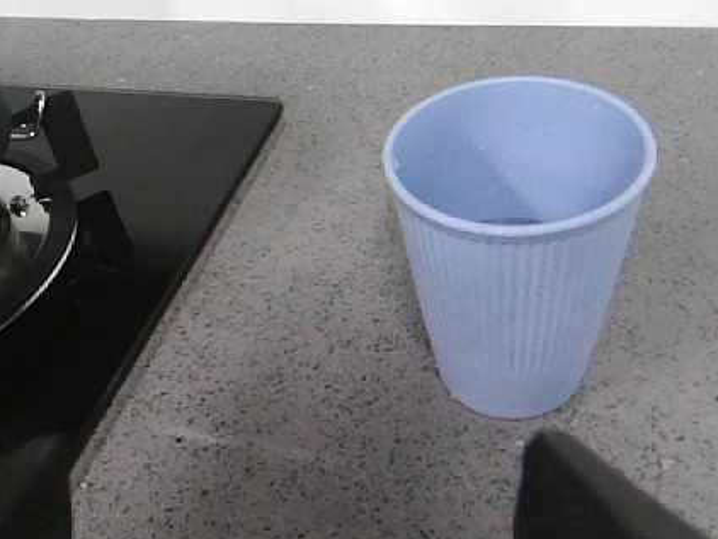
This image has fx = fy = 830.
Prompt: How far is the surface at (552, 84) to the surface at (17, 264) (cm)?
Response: 26.6

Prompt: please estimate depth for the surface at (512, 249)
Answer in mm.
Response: 245

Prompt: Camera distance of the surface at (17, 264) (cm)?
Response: 40.2

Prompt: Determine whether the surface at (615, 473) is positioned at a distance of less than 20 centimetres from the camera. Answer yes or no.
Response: yes

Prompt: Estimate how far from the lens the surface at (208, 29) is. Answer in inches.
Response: 23.2

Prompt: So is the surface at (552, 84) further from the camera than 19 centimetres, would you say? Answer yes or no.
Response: yes

